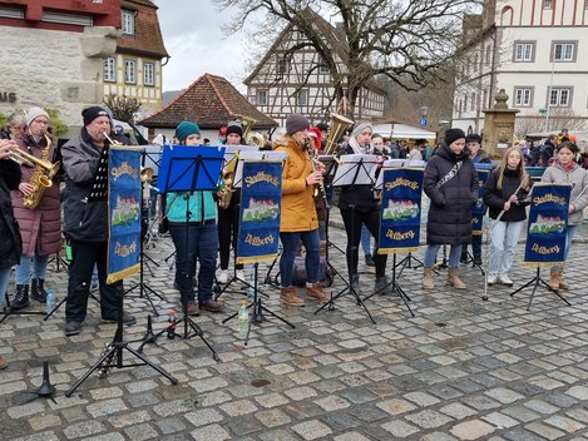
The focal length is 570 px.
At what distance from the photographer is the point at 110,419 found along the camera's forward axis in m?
3.81

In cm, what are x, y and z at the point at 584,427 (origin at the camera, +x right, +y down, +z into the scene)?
(199, 142, 402)

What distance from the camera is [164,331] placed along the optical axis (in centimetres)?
529

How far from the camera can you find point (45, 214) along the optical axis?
19.3 ft

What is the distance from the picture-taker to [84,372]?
14.9ft

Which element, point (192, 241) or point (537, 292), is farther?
point (537, 292)

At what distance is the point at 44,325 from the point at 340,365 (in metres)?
2.97

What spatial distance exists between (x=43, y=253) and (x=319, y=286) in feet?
10.3

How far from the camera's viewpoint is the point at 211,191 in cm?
537

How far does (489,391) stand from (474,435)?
0.77 m

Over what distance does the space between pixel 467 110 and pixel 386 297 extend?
180 feet

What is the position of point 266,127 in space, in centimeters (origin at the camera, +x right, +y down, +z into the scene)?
(-147, -495, 3008)

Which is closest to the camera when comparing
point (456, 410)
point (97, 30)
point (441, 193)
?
point (456, 410)

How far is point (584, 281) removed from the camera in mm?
8401

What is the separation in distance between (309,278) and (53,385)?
128 inches

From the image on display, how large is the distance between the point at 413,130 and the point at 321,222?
18.6 m

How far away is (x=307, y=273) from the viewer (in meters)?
6.72

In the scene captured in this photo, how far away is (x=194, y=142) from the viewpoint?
6.07 meters

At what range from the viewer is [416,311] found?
6.57m

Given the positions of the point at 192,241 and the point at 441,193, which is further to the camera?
the point at 441,193

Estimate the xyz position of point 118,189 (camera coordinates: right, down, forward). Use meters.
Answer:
(-1.30, -0.23, 4.18)

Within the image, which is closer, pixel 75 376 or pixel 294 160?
pixel 75 376

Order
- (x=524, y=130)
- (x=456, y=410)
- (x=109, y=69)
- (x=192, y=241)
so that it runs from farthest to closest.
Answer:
1. (x=524, y=130)
2. (x=109, y=69)
3. (x=192, y=241)
4. (x=456, y=410)
